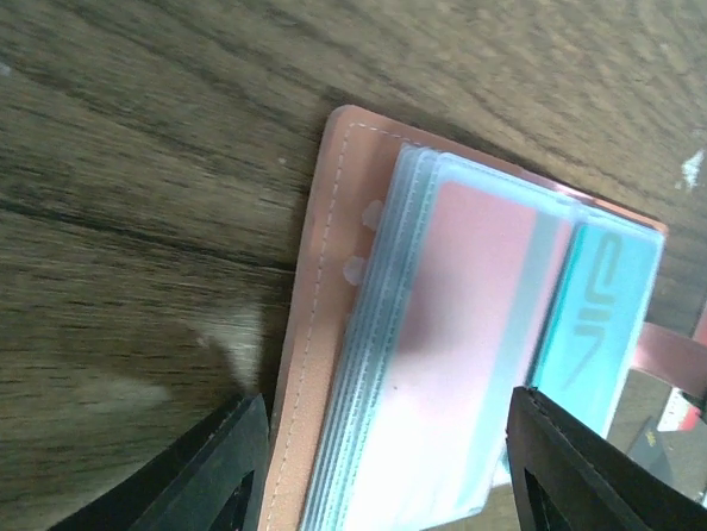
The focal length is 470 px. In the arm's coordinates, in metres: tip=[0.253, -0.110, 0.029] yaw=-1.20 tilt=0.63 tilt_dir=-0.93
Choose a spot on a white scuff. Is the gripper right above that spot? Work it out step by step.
White scuff: at (692, 167)
Going straight down, the gripper lands at: (367, 401)
Offset right in the image: about 0.173 m
Offset up in the image: about 0.038 m
Image right, in the arm's axes = (cos(yaw), sin(yaw)) = (cos(-1.20), sin(-1.20)) = (0.362, -0.932)
Image up, in the arm's axes = (-sin(yaw), cos(yaw)) = (0.932, 0.362)
Move = offset right * image right + offset up * image up = 0.173 * (0.362, -0.932) + 0.038 * (0.932, 0.362) = (0.098, -0.147) m
Target = tip + move = (0.253, -0.110) + (0.098, -0.147) = (0.351, -0.257) m
Length of the move = sqrt(0.098^2 + (-0.147)^2) = 0.177 m
Lined up (within 0.02 m)? 0.177 >= 0.02, so no
